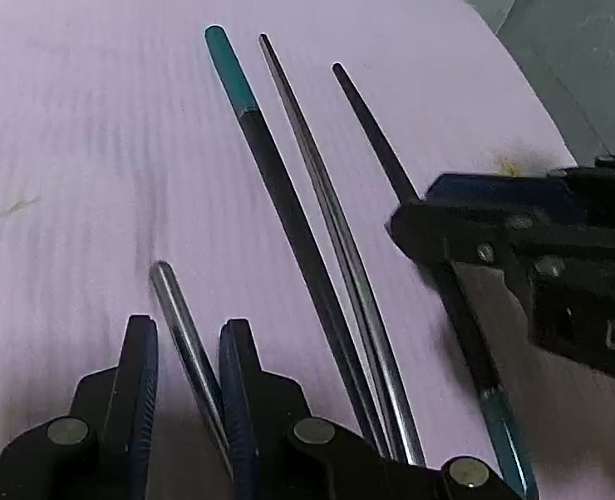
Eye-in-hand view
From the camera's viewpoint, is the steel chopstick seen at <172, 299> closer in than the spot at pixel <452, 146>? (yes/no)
yes
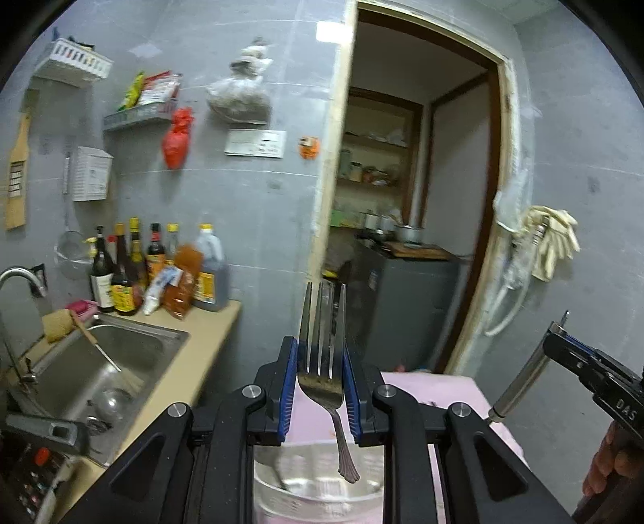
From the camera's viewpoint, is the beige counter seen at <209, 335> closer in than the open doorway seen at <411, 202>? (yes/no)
yes
